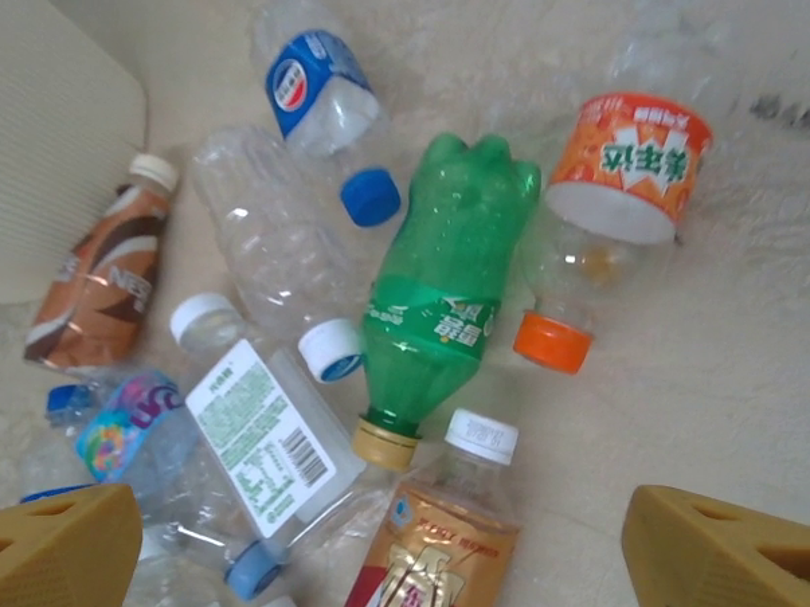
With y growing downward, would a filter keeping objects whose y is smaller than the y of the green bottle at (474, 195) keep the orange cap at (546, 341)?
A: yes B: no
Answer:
B
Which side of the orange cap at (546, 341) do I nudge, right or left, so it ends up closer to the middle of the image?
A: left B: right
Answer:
B
